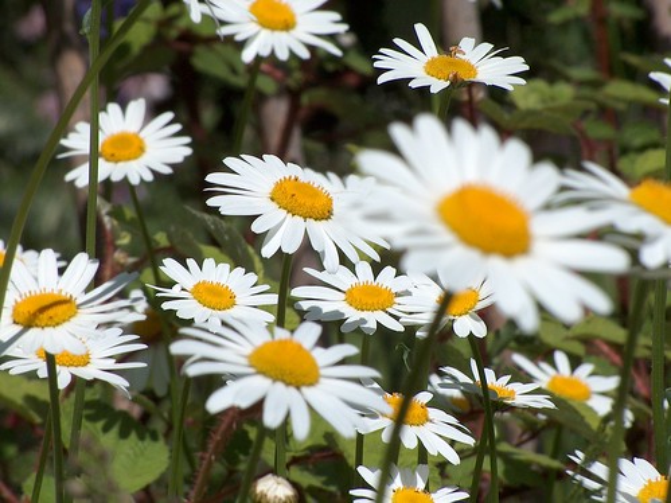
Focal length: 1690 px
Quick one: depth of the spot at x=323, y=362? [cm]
Roughly 38.3 centimeters
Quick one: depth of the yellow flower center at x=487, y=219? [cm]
Roughly 33.3 centimeters
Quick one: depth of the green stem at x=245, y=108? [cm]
Roughly 59.3 centimeters
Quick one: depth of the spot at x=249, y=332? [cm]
Roughly 38.5 centimeters
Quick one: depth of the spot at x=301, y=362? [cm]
Roughly 37.6 centimeters
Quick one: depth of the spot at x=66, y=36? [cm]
Roughly 70.9 centimeters
